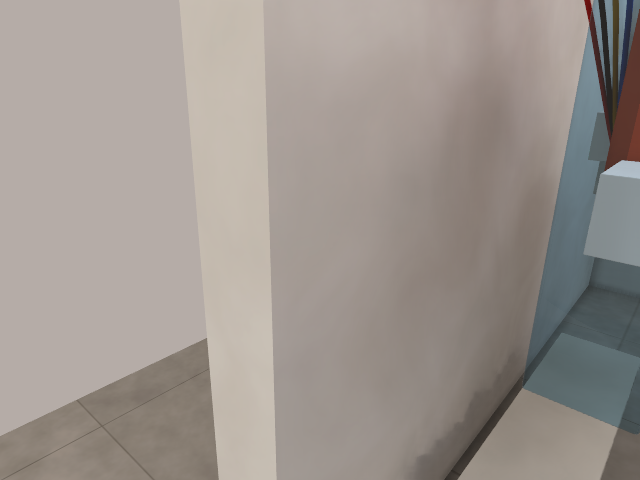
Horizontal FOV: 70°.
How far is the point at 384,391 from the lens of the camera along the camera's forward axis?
0.88 m

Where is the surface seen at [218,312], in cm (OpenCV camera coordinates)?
(-14.9, 10.7, 66.7)

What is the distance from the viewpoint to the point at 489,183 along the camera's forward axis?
106.1cm

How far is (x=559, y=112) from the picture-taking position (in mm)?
1368

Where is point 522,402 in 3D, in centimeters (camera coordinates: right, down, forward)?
(58.3, 46.8, 130.5)

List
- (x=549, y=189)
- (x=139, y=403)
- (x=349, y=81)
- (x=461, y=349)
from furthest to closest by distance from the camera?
(x=139, y=403)
(x=549, y=189)
(x=461, y=349)
(x=349, y=81)

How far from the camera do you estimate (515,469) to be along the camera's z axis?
107.8 centimetres

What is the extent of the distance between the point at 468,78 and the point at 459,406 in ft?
2.89

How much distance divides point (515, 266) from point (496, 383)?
16.75 inches

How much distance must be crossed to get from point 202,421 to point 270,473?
945mm

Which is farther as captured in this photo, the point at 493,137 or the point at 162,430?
the point at 162,430

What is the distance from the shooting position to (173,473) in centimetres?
132.6

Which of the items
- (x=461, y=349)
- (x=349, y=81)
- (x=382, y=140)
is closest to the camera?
(x=349, y=81)

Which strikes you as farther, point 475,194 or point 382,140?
point 475,194

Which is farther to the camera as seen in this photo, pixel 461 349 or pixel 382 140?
pixel 461 349

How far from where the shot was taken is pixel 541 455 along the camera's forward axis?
1120 millimetres

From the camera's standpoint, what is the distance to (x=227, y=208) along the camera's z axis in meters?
0.59

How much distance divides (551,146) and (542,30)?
39.9cm

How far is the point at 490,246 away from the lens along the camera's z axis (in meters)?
1.17

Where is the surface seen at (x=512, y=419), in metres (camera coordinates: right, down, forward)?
(0.526, 0.490, 1.239)

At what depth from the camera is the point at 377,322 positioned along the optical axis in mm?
800

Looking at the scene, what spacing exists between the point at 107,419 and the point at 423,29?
5.014 ft

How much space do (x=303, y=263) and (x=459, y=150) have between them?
0.47 metres
